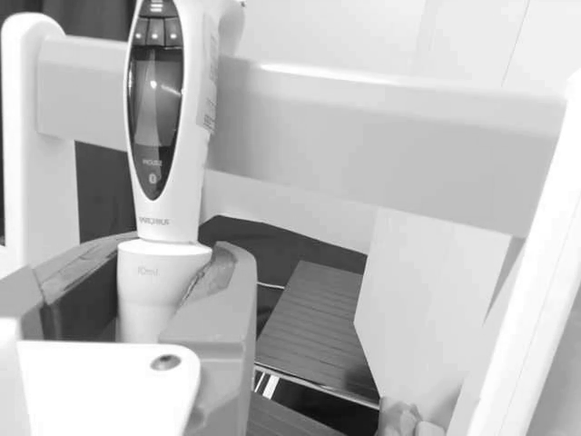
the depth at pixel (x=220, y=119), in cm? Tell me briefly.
Depth: 18.5 centimetres.
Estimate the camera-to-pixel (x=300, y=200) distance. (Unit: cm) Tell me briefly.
Approximately 106.2 centimetres.
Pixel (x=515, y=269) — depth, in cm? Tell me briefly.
Roughly 15.6 centimetres from the viewpoint.
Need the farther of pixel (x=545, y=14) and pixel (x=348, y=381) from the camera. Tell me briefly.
That's pixel (x=348, y=381).
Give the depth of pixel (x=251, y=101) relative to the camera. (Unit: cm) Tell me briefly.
That's 17.6 centimetres.
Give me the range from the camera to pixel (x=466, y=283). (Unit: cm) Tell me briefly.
I'd estimate 27.1 centimetres.
